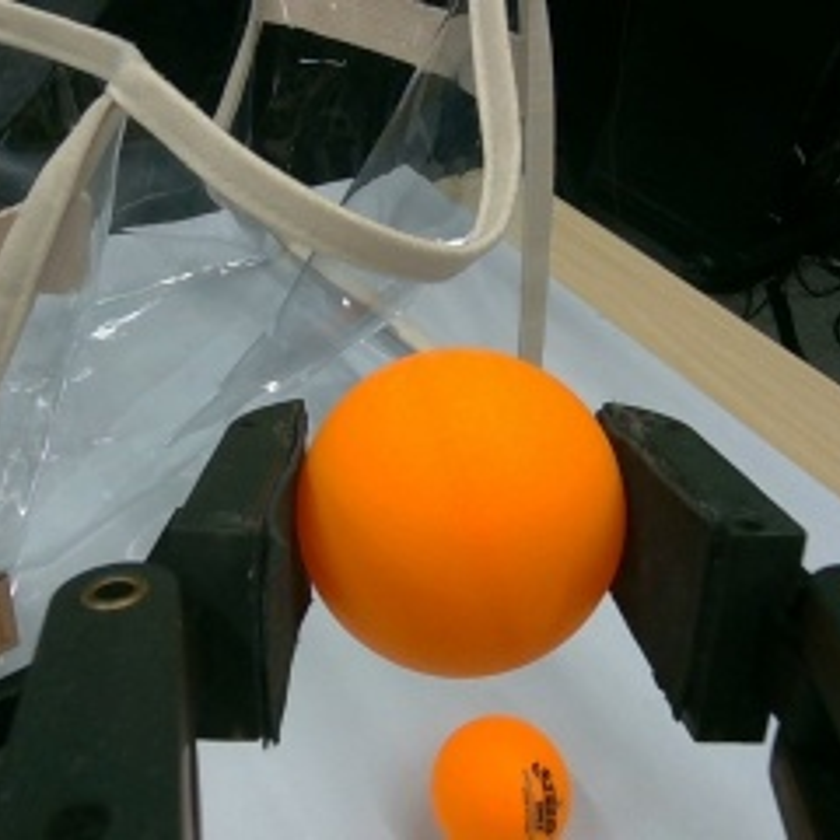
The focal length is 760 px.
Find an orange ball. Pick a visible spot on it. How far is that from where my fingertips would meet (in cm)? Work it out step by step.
Where the fingertips would meet: at (451, 463), depth: about 11.2 cm
Orange ball: at (460, 491), depth: about 7.5 cm
Forward = object depth - fingertip depth = 7.5 - 11.2 = -3.7 cm
Right of the fingertips: about -0.2 cm
Down from the fingertips: about 0.1 cm
Total distance = sqrt(forward^2 + right^2 + down^2) = sqrt((-3.7)^2 + (-0.2)^2 + 0.1^2) = 3.7 cm
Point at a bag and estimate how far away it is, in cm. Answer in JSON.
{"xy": [78, 260], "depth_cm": 18.6}
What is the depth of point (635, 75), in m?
1.473
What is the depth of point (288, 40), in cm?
36.5
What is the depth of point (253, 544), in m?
0.070
